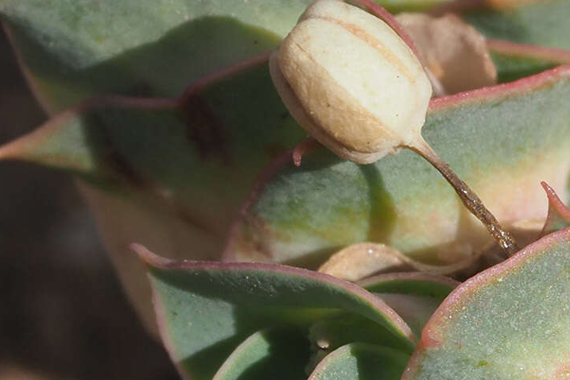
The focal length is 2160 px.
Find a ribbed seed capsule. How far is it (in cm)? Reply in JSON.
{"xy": [362, 91], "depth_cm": 7.3}
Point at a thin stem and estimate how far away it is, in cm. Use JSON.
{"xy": [465, 195], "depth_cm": 7.8}
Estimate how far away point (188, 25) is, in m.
0.083
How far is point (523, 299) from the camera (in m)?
0.076
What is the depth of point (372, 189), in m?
0.081
